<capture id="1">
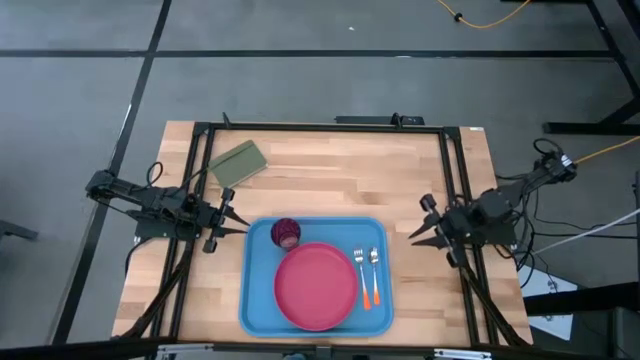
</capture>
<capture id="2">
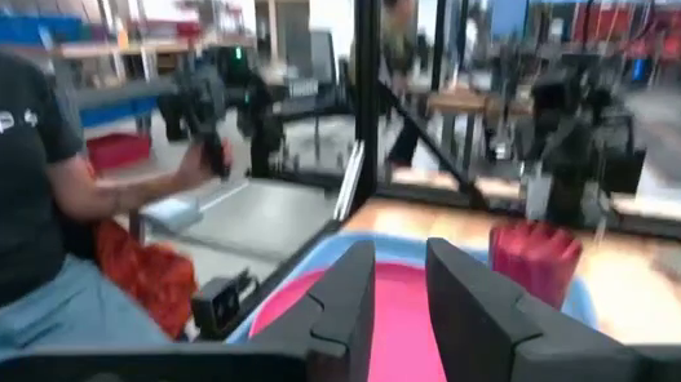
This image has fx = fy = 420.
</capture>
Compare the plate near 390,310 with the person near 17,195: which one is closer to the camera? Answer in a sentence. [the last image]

The plate is closer.

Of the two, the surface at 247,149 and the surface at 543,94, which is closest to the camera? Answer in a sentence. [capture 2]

Pretty sure it's the surface at 543,94.

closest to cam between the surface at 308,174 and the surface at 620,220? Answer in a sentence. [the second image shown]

The nearer one is the surface at 620,220.

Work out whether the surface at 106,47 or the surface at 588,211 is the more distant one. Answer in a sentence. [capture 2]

That would be the surface at 106,47.

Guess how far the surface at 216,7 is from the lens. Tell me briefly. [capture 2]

3.949 m or so.

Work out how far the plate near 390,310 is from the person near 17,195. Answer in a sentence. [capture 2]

My estimate is 0.554 m.

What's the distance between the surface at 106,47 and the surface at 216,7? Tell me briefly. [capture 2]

About 1.023 m apart.

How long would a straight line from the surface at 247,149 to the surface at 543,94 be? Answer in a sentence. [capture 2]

It comes to 0.612 m.

